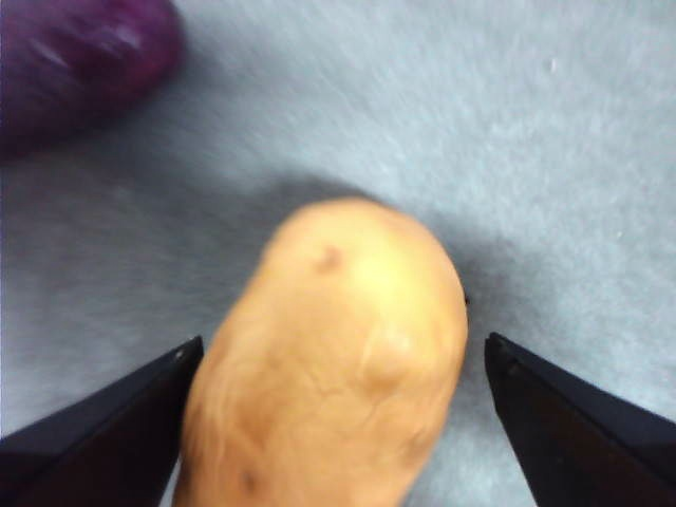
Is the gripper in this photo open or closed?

It is open.

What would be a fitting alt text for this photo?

A close-up of a tan, potato-like object between two dark gripper fingers over a grey surface, with a dark purple object in the corner.

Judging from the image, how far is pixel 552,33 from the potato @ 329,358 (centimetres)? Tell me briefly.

~12.0 cm

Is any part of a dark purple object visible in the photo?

Yes, part of a dark purple object is visible in the upper left corner.

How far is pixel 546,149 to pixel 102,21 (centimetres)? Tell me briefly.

Approximately 13.1 cm.

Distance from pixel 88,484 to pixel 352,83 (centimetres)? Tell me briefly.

Straight line: 12.7 cm.

